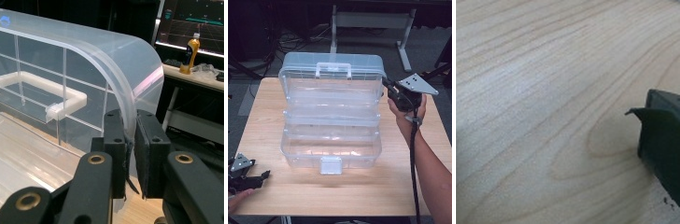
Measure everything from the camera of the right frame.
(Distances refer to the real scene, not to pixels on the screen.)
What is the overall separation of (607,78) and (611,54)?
0.039ft

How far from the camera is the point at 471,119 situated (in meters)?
0.107

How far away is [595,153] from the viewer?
0.355ft

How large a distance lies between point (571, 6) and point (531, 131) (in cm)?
6.2

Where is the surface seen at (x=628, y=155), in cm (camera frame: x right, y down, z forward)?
(2.0, 1.5, 11.0)

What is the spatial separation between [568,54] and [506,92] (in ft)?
0.099

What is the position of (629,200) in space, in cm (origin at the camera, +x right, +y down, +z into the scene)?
(1.9, 2.9, 10.3)

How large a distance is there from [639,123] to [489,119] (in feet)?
0.177

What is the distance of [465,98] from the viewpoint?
0.110 meters

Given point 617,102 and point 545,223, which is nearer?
point 545,223

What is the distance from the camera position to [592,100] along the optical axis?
0.118 meters

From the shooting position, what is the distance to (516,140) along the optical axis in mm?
106

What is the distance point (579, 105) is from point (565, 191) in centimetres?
3.2

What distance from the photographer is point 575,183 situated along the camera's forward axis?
0.336 ft

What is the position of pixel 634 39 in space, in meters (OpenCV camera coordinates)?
(0.026, -0.030, 0.133)

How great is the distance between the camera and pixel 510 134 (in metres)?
0.107

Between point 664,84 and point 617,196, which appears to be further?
point 664,84

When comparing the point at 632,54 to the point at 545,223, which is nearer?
the point at 545,223

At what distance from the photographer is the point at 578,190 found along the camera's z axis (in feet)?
0.333

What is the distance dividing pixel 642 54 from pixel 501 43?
0.057m

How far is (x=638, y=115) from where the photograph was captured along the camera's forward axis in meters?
0.110
